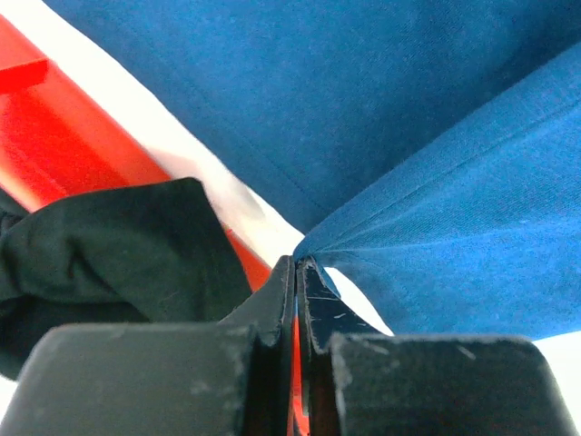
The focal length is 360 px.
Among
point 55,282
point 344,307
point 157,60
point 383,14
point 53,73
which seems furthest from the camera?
point 53,73

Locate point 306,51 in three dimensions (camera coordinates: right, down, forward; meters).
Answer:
(0.005, -0.068, 0.143)

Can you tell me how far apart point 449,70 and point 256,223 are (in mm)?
135

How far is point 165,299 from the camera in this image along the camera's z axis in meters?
0.163

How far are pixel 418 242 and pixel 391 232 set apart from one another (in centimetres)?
1.5

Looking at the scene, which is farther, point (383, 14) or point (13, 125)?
point (13, 125)

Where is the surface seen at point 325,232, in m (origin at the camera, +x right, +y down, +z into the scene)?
(0.013, 0.006, 0.151)

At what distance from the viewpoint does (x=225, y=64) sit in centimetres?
16.3

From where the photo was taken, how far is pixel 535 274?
15.6cm

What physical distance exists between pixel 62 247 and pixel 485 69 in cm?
17.8

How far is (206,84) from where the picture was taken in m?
0.175

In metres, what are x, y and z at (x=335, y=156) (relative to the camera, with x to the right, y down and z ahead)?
(0.019, -0.029, 0.166)

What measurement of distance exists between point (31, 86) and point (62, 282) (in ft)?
0.394

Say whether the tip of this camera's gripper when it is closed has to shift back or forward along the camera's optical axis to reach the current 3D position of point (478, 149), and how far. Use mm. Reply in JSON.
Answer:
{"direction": "back", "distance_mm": 31}

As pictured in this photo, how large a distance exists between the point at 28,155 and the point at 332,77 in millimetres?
148

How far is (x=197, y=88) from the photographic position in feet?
0.585

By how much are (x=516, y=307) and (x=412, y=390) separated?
17.1 centimetres

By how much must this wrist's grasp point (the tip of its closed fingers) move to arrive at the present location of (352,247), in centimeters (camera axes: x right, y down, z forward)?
(2.5, -0.6, 0.9)

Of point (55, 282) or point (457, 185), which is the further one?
point (55, 282)

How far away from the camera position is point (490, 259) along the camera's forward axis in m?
0.158

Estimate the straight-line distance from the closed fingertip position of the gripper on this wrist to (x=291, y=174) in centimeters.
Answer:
5.4

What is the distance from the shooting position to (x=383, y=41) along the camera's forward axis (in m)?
0.129

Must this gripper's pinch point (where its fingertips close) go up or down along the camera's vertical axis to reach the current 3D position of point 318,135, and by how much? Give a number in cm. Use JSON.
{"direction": "up", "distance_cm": 5.7}

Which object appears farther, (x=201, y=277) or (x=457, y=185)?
(x=201, y=277)

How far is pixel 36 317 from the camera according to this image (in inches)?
6.23

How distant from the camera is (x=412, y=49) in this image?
0.417 ft

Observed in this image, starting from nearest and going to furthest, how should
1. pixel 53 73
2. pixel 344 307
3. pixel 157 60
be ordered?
pixel 344 307, pixel 157 60, pixel 53 73
